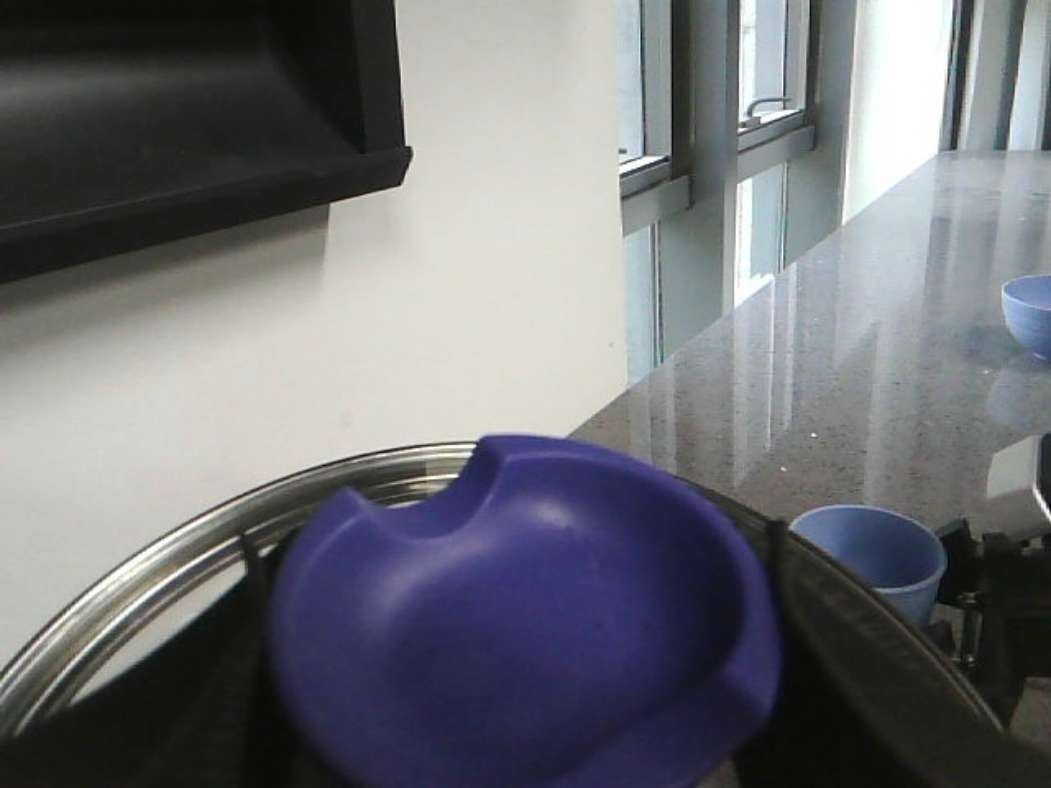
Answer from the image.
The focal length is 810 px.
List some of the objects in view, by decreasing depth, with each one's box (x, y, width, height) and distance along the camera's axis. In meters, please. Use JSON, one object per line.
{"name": "black shelf", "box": [0, 0, 411, 281], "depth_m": 0.379}
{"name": "blue bowl", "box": [271, 435, 509, 353], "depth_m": 0.089}

